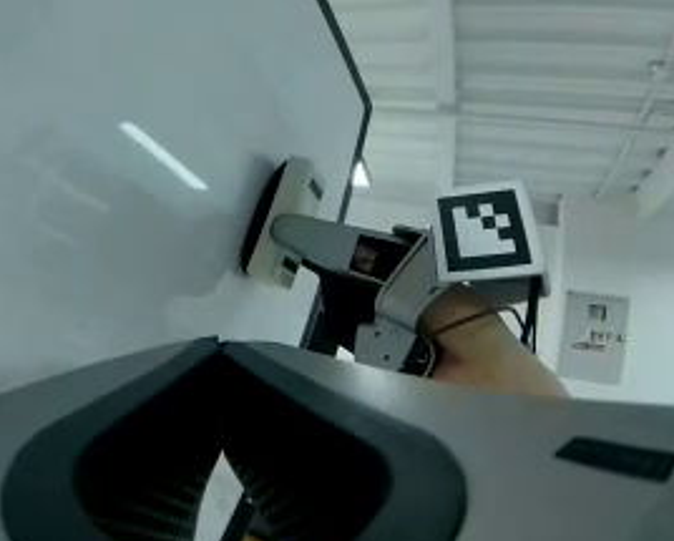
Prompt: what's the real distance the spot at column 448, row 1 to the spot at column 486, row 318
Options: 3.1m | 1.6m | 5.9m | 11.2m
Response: 1.6m

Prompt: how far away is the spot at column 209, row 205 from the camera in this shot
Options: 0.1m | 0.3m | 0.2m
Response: 0.3m

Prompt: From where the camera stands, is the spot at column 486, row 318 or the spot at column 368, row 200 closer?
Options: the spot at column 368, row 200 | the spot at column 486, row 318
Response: the spot at column 486, row 318

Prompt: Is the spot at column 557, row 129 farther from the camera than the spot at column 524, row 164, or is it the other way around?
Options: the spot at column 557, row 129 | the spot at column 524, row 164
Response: the spot at column 524, row 164

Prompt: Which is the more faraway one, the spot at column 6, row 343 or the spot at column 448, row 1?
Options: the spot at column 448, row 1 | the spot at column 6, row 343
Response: the spot at column 448, row 1

